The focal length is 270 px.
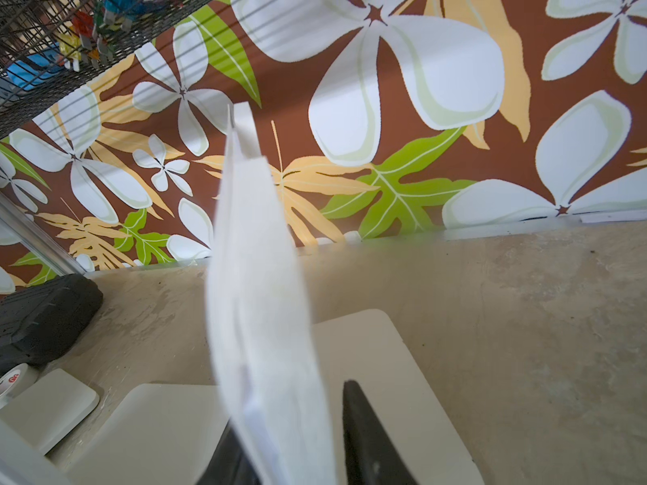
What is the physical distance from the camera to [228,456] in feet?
0.203

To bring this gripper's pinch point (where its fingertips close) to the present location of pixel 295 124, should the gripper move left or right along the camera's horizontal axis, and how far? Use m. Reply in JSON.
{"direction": "left", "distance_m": 0.027}

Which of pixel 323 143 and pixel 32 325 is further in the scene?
pixel 32 325

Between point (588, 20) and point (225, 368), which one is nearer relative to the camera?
point (225, 368)

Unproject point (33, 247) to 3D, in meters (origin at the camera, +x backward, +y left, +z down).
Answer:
(-0.592, 0.690, 0.012)

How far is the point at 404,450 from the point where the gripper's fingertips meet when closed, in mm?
142

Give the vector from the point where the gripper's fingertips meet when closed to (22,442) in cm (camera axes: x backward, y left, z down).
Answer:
(-1.7, 12.9, 3.3)

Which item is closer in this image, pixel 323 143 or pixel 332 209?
pixel 323 143

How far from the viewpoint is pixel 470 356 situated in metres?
0.227

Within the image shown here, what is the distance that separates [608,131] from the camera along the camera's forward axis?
0.266 m

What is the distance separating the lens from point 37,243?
1.956 feet

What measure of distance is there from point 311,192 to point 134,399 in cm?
31.6

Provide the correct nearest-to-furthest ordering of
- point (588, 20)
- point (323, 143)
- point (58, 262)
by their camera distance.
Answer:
1. point (588, 20)
2. point (323, 143)
3. point (58, 262)

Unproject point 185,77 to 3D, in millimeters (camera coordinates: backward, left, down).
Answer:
(-308, 163, -181)

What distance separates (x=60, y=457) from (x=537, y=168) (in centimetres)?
58.1

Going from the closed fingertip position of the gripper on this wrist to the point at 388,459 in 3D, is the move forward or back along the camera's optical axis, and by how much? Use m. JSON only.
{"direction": "back", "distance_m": 0.031}

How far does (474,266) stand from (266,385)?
272mm

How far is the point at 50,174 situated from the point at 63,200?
5.9 cm

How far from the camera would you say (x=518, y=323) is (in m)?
0.235

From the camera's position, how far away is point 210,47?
283 millimetres

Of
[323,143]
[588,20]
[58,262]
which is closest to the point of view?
[588,20]

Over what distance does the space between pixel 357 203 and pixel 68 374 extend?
0.469 meters

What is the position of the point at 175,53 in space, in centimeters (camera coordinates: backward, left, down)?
(-29.4, 16.7, -19.8)

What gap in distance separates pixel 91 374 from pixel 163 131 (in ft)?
1.086

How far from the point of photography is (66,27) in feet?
0.498

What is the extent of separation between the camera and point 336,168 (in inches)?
13.56

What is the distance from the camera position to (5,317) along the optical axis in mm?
414
